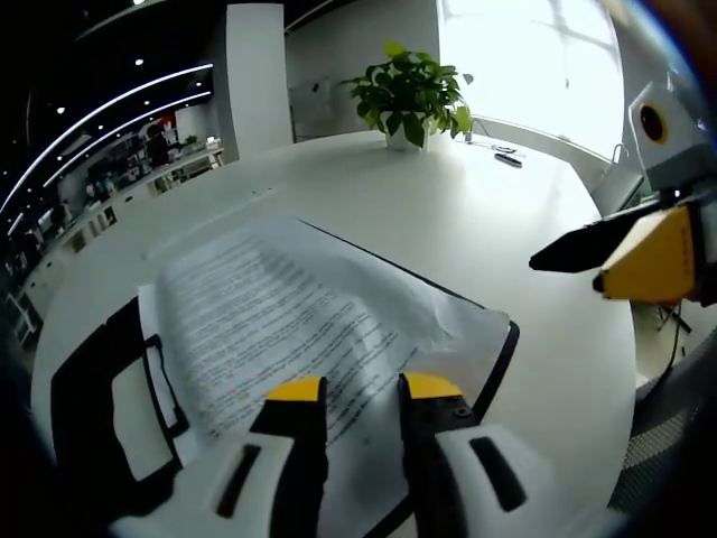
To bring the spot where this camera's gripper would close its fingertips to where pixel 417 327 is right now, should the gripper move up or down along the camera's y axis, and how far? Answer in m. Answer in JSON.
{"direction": "up", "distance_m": 0.022}

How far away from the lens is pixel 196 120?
422.3cm

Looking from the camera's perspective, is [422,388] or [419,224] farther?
[419,224]

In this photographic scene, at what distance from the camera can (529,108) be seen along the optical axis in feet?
4.11

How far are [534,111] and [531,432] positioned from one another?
7.451ft

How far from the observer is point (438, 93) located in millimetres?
464

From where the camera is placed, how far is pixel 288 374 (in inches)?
4.79

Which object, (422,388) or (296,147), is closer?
(422,388)

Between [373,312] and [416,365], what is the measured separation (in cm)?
4.8

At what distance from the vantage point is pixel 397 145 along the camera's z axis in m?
0.63

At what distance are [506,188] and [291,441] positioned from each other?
0.51 m

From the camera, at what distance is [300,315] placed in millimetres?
159

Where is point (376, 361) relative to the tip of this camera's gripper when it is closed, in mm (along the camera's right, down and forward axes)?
(5, -6, 12)

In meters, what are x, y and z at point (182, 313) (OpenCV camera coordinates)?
(-0.153, 0.038, 0.156)

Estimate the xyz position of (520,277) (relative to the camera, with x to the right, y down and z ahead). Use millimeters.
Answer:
(152, 8, 189)

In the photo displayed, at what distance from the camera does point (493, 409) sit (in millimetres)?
103

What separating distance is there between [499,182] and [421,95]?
0.894 feet

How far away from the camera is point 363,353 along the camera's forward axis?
13.3cm

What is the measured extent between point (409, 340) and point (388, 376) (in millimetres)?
27

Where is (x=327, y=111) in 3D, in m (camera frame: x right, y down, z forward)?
(-0.443, -2.059, 2.573)

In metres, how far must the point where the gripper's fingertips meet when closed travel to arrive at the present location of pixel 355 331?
0.04

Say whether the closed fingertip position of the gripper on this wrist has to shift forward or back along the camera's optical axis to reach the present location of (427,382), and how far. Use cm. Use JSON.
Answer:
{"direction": "back", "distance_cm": 1.9}

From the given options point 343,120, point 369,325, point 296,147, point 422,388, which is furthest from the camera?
point 343,120

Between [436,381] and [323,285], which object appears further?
[323,285]

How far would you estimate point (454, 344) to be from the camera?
128 millimetres

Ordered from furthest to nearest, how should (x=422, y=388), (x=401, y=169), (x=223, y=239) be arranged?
(x=401, y=169) → (x=223, y=239) → (x=422, y=388)

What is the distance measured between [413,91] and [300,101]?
311.0cm
